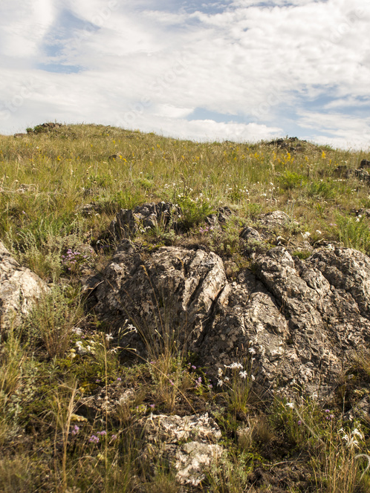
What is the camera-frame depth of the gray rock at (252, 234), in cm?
445.7
